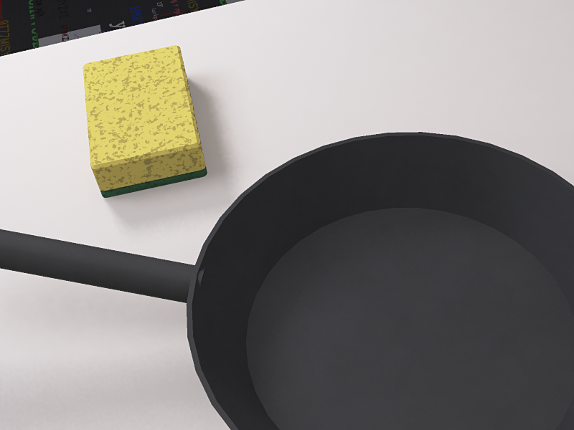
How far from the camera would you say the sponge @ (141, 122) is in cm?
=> 55.7
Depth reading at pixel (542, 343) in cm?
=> 45.1
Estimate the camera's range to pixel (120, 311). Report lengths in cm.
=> 49.5
